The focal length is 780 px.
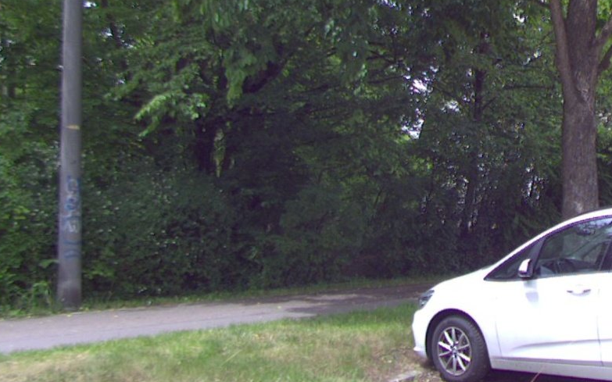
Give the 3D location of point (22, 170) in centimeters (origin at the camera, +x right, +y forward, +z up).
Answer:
(-422, 1290, 30)

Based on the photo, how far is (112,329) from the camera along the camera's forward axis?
10.2 meters

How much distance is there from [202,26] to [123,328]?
562 cm

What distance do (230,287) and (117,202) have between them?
103 inches

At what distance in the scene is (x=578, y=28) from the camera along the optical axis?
10.9m

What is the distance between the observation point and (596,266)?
240 inches

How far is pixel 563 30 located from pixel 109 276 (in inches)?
318

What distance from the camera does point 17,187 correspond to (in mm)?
12585

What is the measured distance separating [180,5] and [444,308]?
16.3ft

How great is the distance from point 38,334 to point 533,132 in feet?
34.1

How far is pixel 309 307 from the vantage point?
37.9 ft

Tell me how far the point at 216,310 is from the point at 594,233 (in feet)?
19.3

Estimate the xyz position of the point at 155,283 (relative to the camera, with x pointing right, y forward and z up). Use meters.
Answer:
(-2.46, 13.91, -1.51)

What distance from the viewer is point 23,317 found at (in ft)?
38.1

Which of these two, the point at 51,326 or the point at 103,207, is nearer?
the point at 51,326

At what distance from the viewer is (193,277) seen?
654 inches

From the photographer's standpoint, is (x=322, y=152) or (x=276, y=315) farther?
(x=322, y=152)

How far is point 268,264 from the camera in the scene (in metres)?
15.5

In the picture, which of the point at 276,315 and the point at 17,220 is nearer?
the point at 276,315

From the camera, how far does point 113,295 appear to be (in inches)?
532

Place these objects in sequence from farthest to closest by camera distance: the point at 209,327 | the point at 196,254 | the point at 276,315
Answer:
the point at 196,254, the point at 276,315, the point at 209,327

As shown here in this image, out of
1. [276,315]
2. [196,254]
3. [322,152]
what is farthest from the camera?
[322,152]

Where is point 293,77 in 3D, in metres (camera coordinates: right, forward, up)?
(-0.24, 19.62, 2.71)
